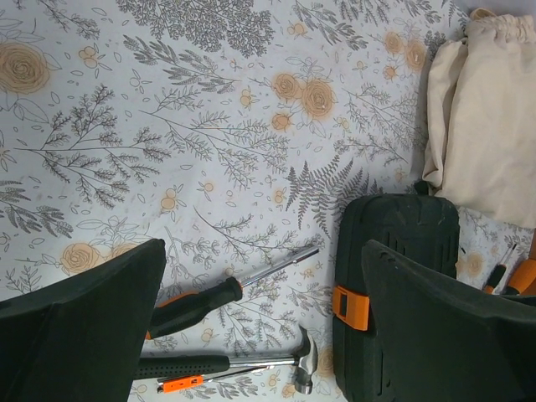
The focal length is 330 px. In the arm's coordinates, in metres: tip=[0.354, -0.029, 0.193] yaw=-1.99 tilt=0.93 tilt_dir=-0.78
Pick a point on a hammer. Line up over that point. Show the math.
Hammer: at (182, 372)
Spot straight below the gripper: (183, 219)
Offset right in the picture: about -0.005 m
Offset up in the picture: about -0.144 m
Picture right, in the arm's axes = (cos(yaw), sin(yaw)) = (cos(-1.99), sin(-1.99)) = (-0.407, -0.913)
Picture up, in the arm's axes = (-sin(yaw), cos(yaw)) = (0.913, -0.407)
Move = offset right * picture right + offset up * picture up = -0.005 * (-0.407, -0.913) + (-0.144) * (0.913, -0.407) = (-0.129, 0.063) m
Goal = tip + move = (0.354, -0.029) + (-0.129, 0.063) = (0.225, 0.034) m
Length of the move = sqrt((-0.129)^2 + 0.063^2) = 0.144 m
Lined up before moving (within 0.02 m)? 0.144 >= 0.02, so no
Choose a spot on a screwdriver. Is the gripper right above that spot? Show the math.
Screwdriver: at (179, 313)
Spot straight below the gripper: (183, 219)
Offset right in the picture: about -0.010 m
Offset up in the picture: about -0.082 m
Picture right, in the arm's axes = (cos(yaw), sin(yaw)) = (cos(-1.99), sin(-1.99)) = (-0.407, -0.913)
Picture up, in the arm's axes = (-sin(yaw), cos(yaw)) = (0.913, -0.407)
Move = offset right * picture right + offset up * picture up = -0.010 * (-0.407, -0.913) + (-0.082) * (0.913, -0.407) = (-0.071, 0.043) m
Goal = tip + move = (0.354, -0.029) + (-0.071, 0.043) = (0.283, 0.014) m
Length of the move = sqrt((-0.071)^2 + 0.043^2) = 0.083 m
Lined up (within 0.02 m)? 0.083 >= 0.02, so no
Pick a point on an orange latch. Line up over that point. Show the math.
Orange latch: at (350, 306)
Spot straight below the gripper: (183, 219)
Offset right in the picture: about 0.168 m
Offset up in the picture: about -0.096 m
Picture right, in the arm's axes = (cos(yaw), sin(yaw)) = (cos(-1.99), sin(-1.99)) = (-0.407, -0.913)
Picture up, in the arm's axes = (-sin(yaw), cos(yaw)) = (0.913, -0.407)
Move = offset right * picture right + offset up * picture up = 0.168 * (-0.407, -0.913) + (-0.096) * (0.913, -0.407) = (-0.156, -0.114) m
Goal = tip + move = (0.354, -0.029) + (-0.156, -0.114) = (0.198, -0.143) m
Length of the move = sqrt((-0.156)^2 + (-0.114)^2) = 0.193 m
Lined up before moving (within 0.02 m)? 0.193 >= 0.02, so no
